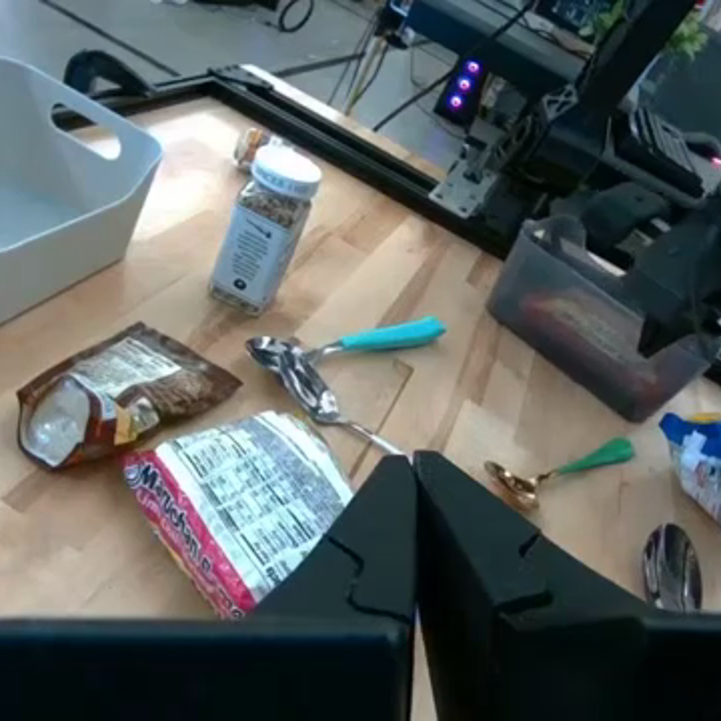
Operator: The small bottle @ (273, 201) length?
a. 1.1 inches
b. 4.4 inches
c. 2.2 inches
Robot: b
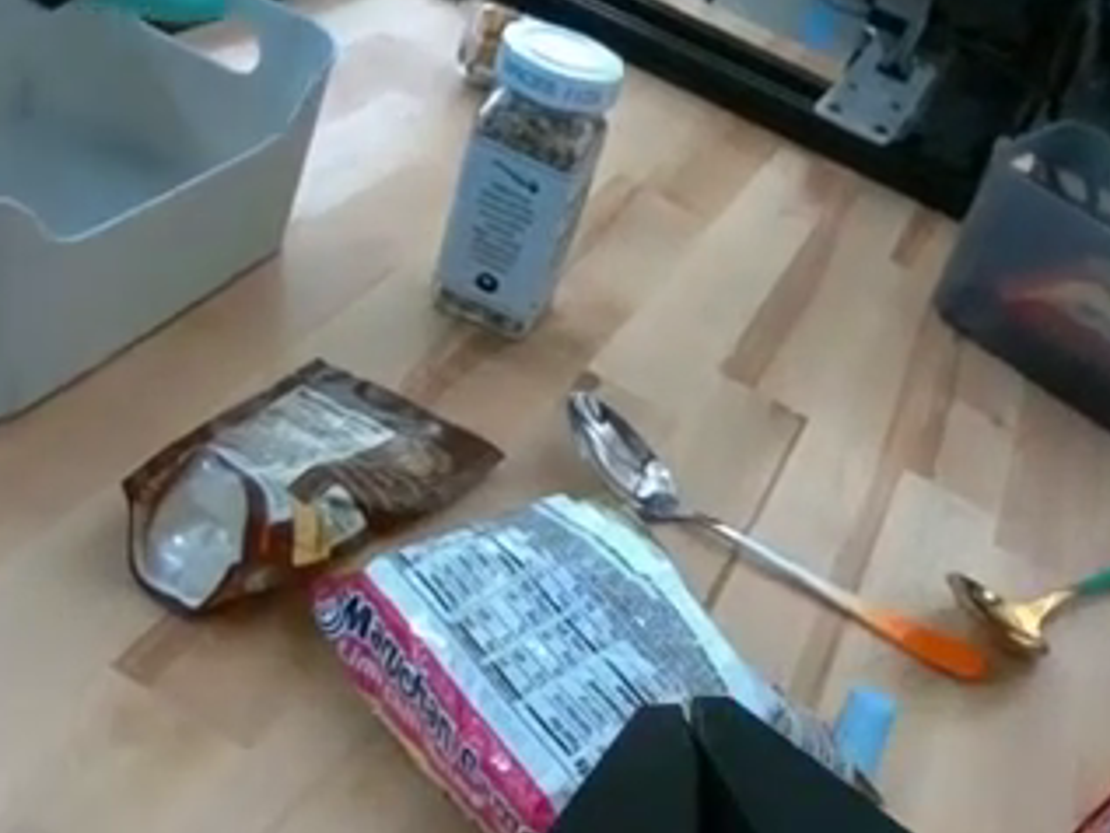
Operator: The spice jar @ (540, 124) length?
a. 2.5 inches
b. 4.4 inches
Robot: b
